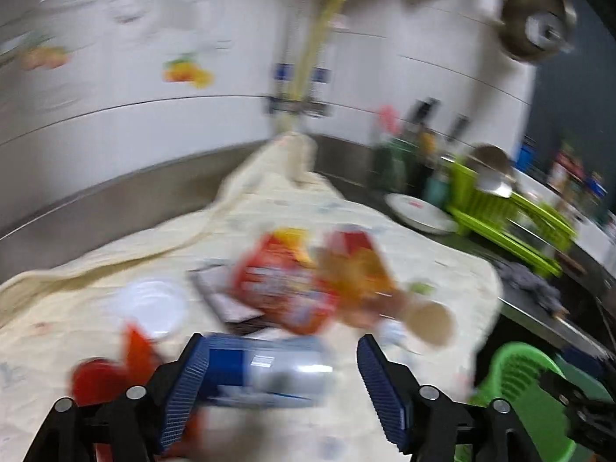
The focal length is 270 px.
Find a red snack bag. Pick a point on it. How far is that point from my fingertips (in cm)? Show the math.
Where the fingertips would meet: at (282, 340), depth ≈ 13.1 cm
Red snack bag: at (269, 279), depth ≈ 25.7 cm
Forward = object depth − fingertip depth = 25.7 − 13.1 = 12.6 cm
Right of the fingertips ≈ -1.2 cm
Down from the fingertips ≈ -2.5 cm
Total distance = √(forward² + right² + down²) = √(12.6² + (-1.2)² + (-2.5)²) = 12.9 cm
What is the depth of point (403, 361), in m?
0.28
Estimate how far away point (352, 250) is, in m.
0.33
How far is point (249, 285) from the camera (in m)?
0.26
